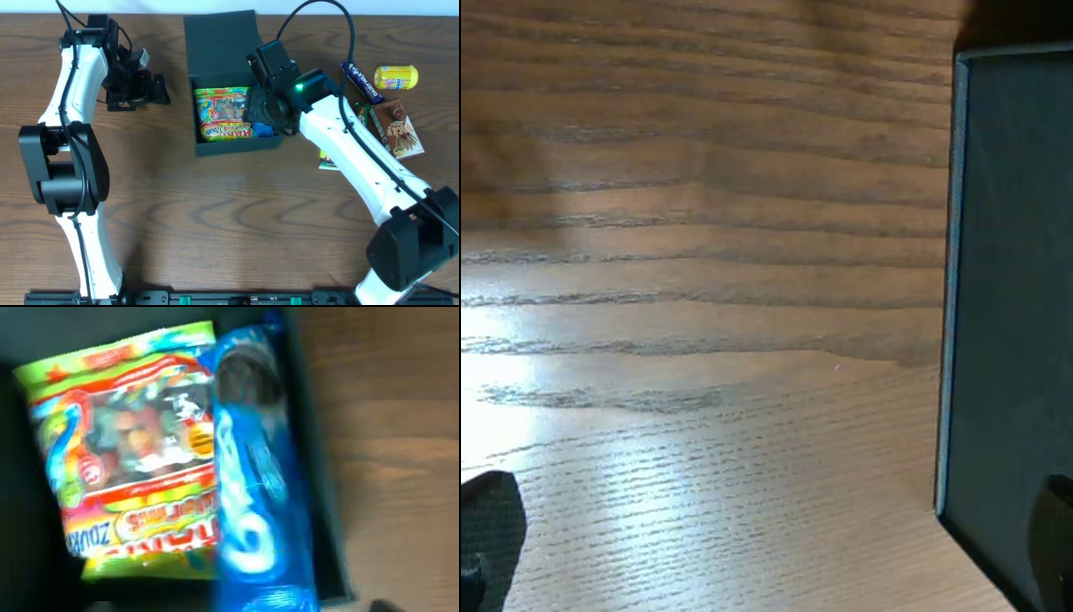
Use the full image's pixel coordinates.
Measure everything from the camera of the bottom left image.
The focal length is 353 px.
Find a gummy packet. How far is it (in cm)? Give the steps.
Location: (132, 447)
Endpoints: (112, 343), (171, 579)
Span in the image = √((171 - 112)² + (579 - 343)²) = 243 px
True span ≈ 15.8 cm
Distance from the camera = focal length · true span / span in the image = 353 · 15.8 / 243 = 23.0 cm
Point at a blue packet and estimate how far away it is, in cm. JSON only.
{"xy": [255, 492], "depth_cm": 17.3}
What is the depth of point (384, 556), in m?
0.23
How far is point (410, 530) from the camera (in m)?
0.23
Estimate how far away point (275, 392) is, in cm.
18.5
